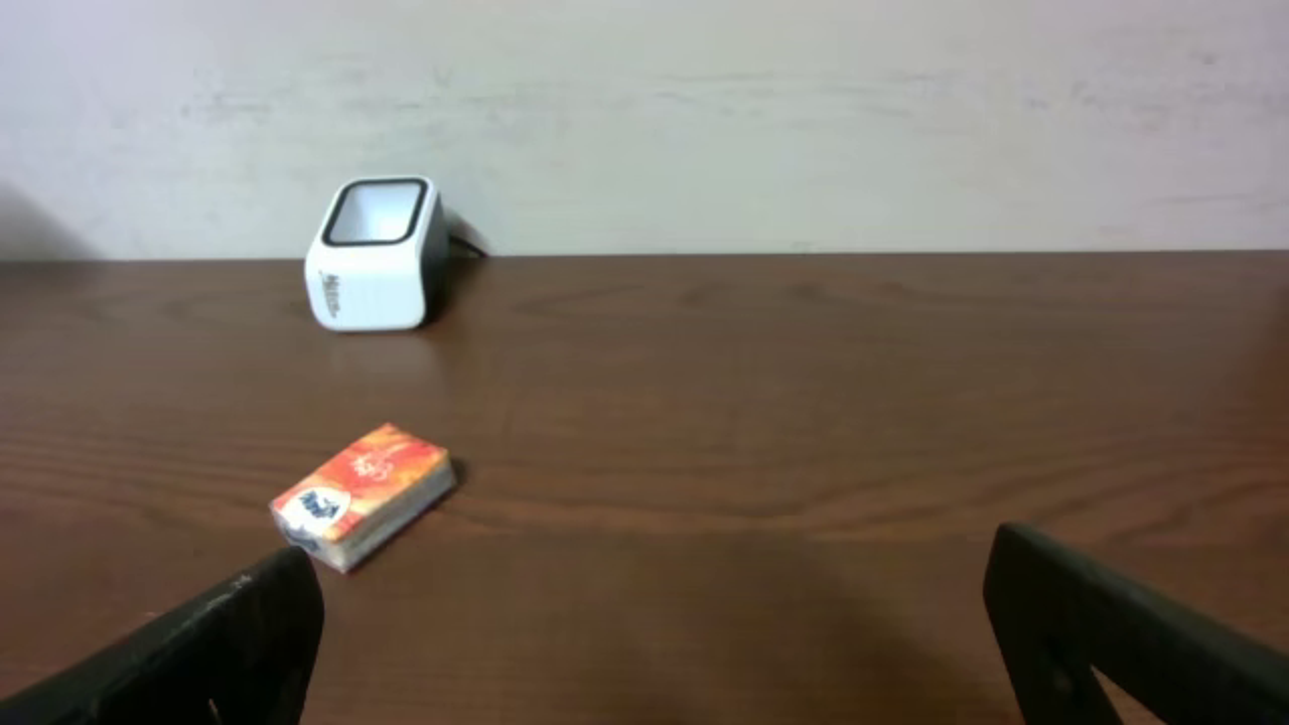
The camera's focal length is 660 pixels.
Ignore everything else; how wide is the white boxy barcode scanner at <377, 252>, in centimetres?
Probably around 10.5 centimetres.
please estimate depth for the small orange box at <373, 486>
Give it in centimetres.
It's about 31.2 centimetres away.
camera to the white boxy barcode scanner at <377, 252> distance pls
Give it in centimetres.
It's about 47.6 centimetres away.
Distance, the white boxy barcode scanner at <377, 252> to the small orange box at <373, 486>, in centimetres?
They're about 22.4 centimetres apart.
